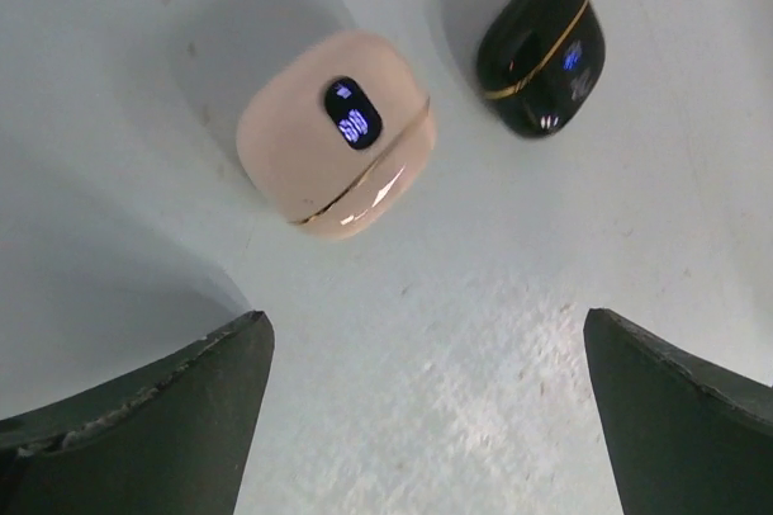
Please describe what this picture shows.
Two small, rounded cases with illuminated displays, one beige and one black with a gold line, rest on a pale, marked surface, with two dark gripper fingers visible in the foreground.
Does reaching the beige charging case seen at (337, 132) mean moving the hand left or right?
Left.
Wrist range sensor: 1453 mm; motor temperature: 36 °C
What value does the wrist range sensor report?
1453 mm
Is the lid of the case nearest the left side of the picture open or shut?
Shut
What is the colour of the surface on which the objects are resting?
Light grey
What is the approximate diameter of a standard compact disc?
12 centimetres
